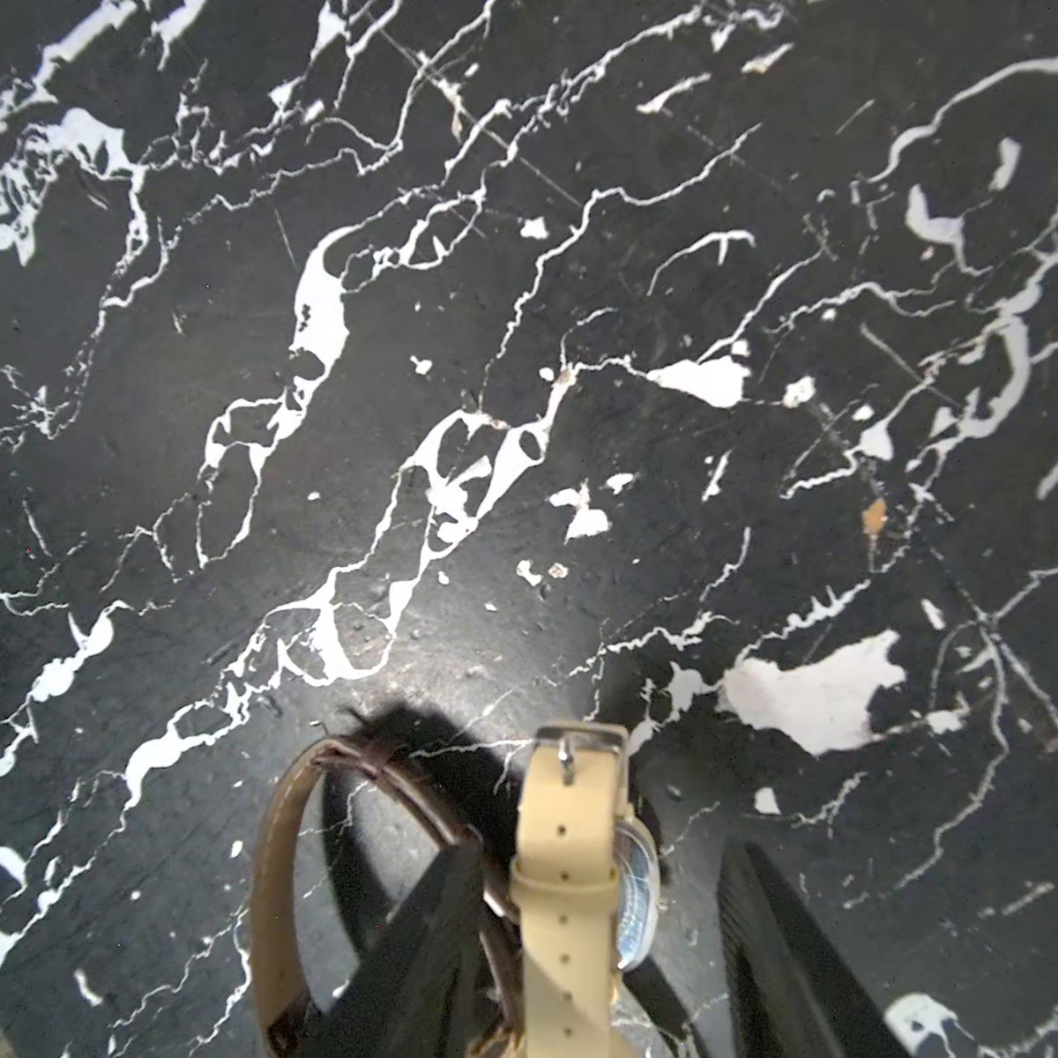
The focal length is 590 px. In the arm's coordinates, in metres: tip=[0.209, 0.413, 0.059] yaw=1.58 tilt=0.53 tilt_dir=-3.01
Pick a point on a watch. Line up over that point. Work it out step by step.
Watch: at (569, 915)
Spot straight below the gripper: (611, 872)
Offset right in the picture ≈ -0.006 m
Offset up in the picture ≈ -0.004 m
Picture right, in the arm's axes = (cos(yaw), sin(yaw)) = (cos(1.58), sin(1.58)) = (-0.009, 1.000)
Picture up, in the arm's axes = (-sin(yaw), cos(yaw)) = (-1.000, -0.009)
Move = offset right × picture right + offset up × picture up = -0.006 × (-0.009, 1.000) + (-0.004) × (-1.000, -0.009) = (0.004, -0.006) m
Goal = tip + move = (0.209, 0.413) + (0.004, -0.006) = (0.213, 0.407) m
Length of the move = √(0.004² + (-0.006)²) = 0.007 m
Lined up before the move (within 0.02 m)? 0.007 < 0.02, so yes
